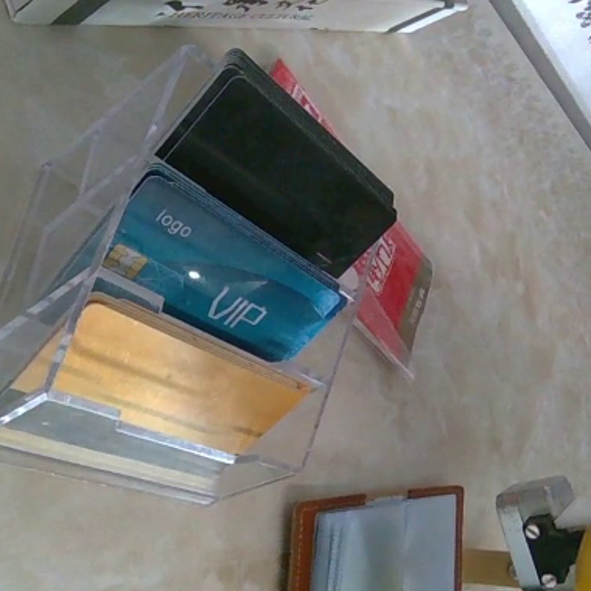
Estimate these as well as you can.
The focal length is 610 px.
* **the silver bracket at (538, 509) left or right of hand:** right
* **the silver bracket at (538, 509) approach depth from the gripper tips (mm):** 114
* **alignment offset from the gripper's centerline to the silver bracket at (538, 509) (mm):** 105 right, 97 down
